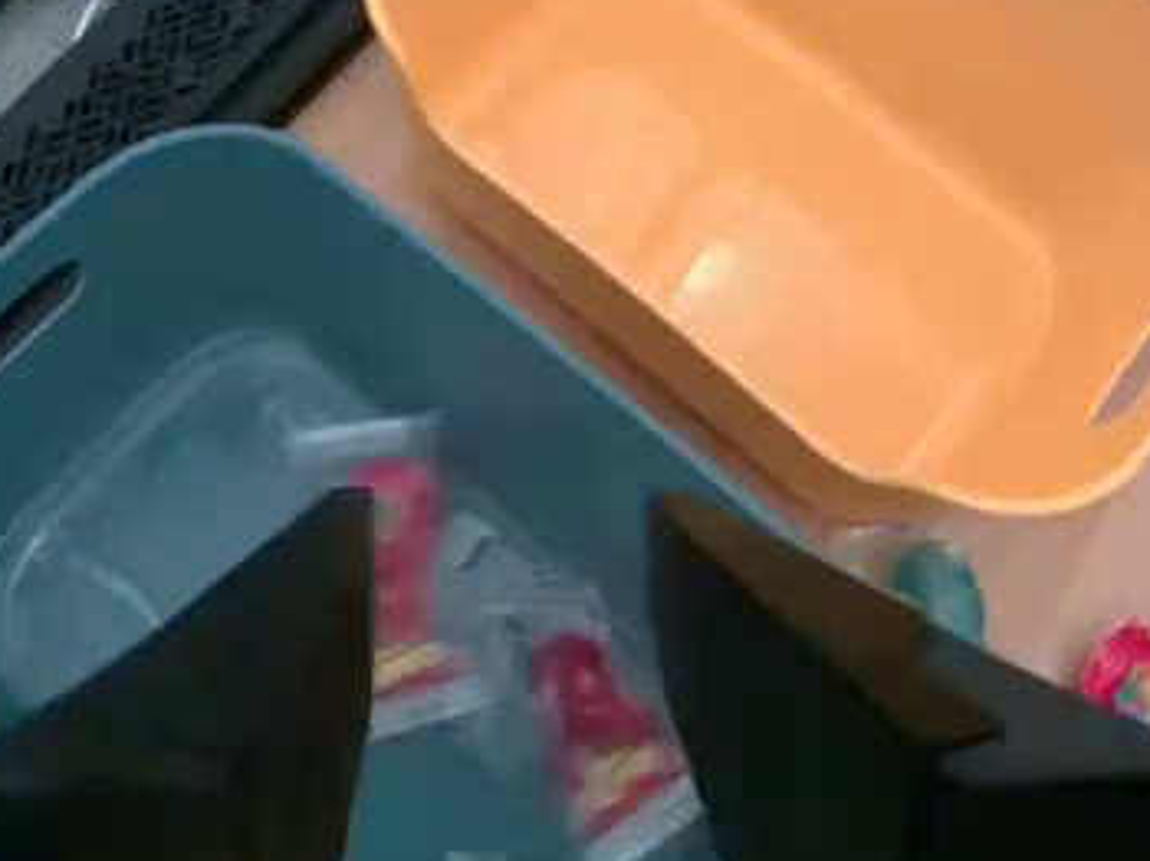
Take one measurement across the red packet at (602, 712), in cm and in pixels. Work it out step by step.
Physical size ~ 5.2 cm
Edges: (575, 627), (647, 849)
Apparent size = sqrt((647 - 575)**2 + (849 - 627)**2) = 233 px
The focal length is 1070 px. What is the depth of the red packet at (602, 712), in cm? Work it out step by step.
Depth = focal length * physical size / apparent size = 1070 * 5.2 / 233 = 23.9 cm
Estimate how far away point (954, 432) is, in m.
0.292
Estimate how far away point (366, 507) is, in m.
0.100
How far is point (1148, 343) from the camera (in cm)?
25.2
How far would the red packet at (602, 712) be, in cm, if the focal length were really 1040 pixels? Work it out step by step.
Depth = focal length * physical size / apparent size = 1040 * 5.2 / 233 = 23.2 cm
